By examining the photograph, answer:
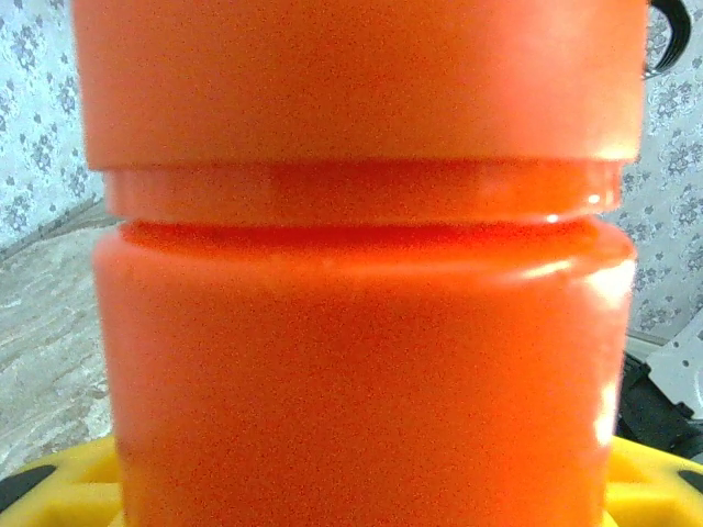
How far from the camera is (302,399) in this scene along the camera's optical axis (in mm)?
45

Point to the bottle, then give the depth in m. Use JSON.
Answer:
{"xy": [363, 275], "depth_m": 0.043}

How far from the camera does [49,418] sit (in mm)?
385

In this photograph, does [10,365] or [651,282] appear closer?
[10,365]

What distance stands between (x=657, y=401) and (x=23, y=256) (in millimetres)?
738

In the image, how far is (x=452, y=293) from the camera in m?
0.043

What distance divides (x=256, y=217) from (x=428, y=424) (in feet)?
0.093

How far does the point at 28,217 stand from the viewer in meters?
0.575

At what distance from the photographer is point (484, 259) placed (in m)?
0.045

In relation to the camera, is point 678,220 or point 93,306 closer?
point 93,306

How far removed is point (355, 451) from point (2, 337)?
0.542 m

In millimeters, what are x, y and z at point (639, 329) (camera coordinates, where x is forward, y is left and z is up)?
(752, -498, -116)

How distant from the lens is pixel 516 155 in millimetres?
44

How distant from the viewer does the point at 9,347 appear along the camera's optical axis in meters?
0.433

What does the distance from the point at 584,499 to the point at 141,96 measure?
0.069 m

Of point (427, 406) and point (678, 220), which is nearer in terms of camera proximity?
point (427, 406)

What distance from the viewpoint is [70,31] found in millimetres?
558

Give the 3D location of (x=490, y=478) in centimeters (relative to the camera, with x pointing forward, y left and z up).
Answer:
(4.7, -1.5, -2.4)
